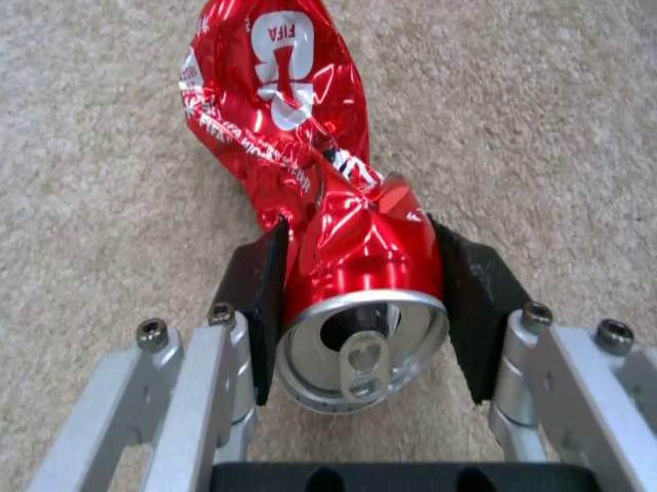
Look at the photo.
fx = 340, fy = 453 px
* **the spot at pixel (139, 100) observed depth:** 0.166 m.
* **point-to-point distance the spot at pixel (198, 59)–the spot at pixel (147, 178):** 0.060 m.
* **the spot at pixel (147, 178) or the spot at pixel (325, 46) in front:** The spot at pixel (325, 46).
